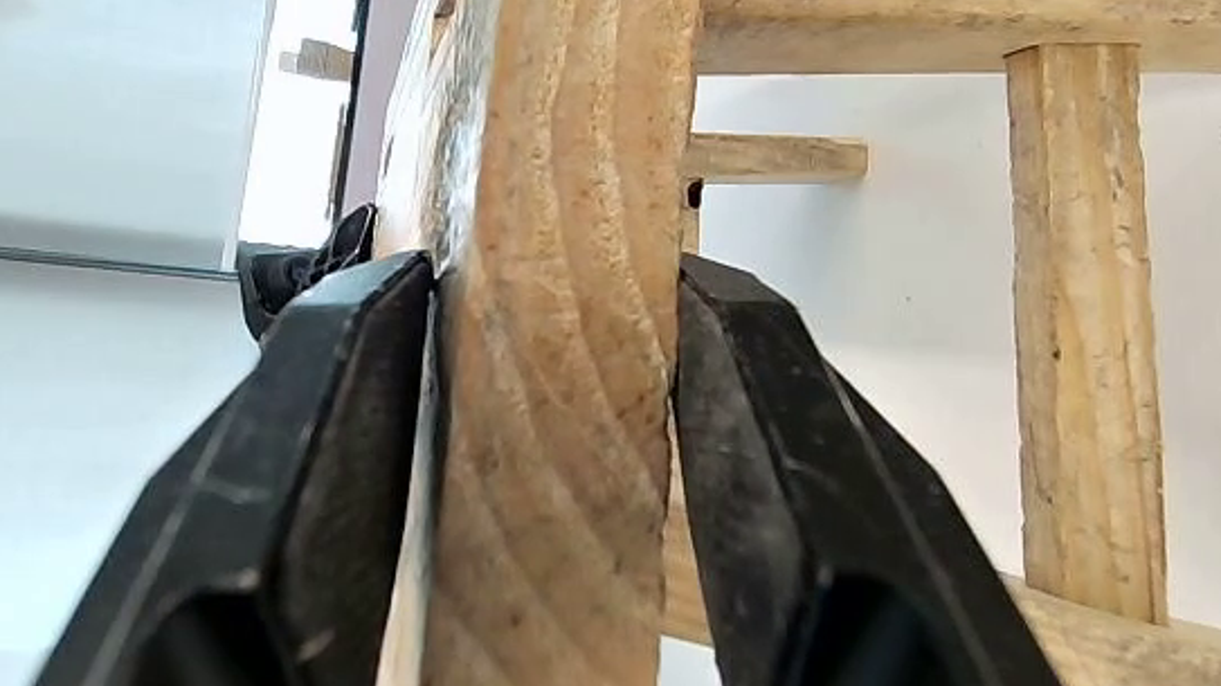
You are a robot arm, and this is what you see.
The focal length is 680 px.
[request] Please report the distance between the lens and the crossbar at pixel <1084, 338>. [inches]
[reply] 4.3 in
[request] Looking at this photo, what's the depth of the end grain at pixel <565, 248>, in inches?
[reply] 3.2 in
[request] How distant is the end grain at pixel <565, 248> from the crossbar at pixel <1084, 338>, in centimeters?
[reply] 9.0 cm
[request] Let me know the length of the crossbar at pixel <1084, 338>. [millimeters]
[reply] 90 mm
